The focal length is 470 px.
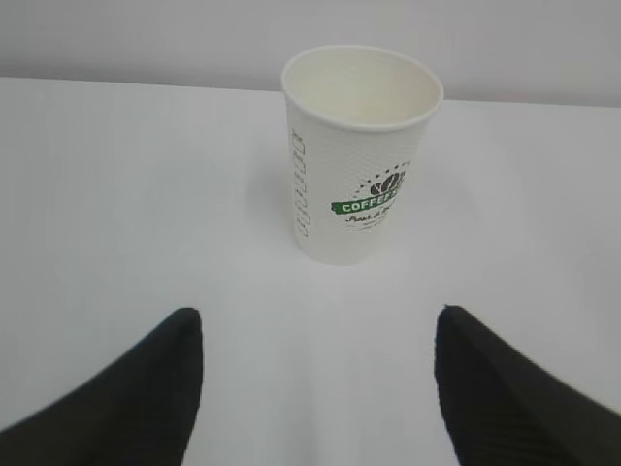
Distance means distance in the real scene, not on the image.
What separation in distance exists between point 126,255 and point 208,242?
57 millimetres

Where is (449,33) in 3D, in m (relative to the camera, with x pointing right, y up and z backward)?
(0.148, 0.203, -0.524)

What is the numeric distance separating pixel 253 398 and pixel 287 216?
6.24 inches

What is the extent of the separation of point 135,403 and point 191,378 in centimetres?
2.5

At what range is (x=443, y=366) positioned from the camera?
10.9cm

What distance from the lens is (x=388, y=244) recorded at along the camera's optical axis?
1.209ft

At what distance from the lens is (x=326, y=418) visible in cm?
26.1

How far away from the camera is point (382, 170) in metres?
0.262

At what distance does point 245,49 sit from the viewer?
1.724 feet

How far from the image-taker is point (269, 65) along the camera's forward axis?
1.775 feet

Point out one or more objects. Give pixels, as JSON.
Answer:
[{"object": "paper cup", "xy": [357, 155]}]

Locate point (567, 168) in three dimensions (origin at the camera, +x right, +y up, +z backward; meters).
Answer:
(0.260, 0.052, -0.494)

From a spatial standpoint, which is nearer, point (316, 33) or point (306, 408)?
point (306, 408)

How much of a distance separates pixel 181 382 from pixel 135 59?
0.506m

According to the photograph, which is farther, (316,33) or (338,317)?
(316,33)

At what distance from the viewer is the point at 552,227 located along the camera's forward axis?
1.362ft

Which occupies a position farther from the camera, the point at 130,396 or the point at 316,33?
the point at 316,33

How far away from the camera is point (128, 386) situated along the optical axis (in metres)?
0.080
